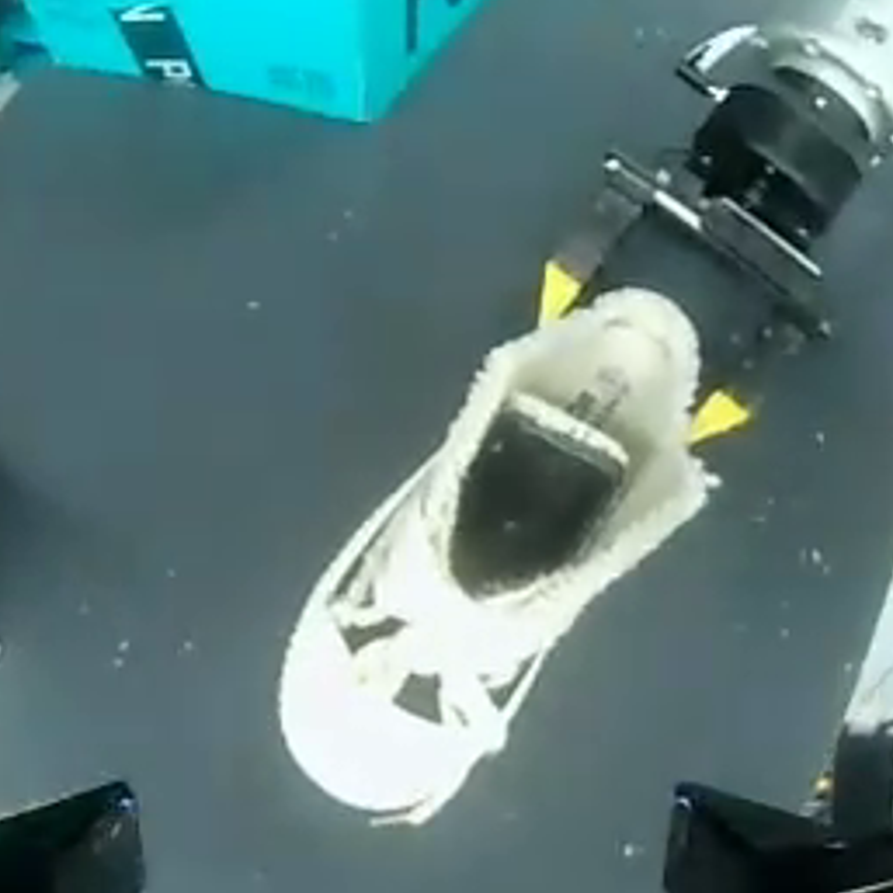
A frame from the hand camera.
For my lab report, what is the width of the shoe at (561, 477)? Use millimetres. Around 76mm.
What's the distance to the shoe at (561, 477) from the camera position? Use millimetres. Around 262mm.
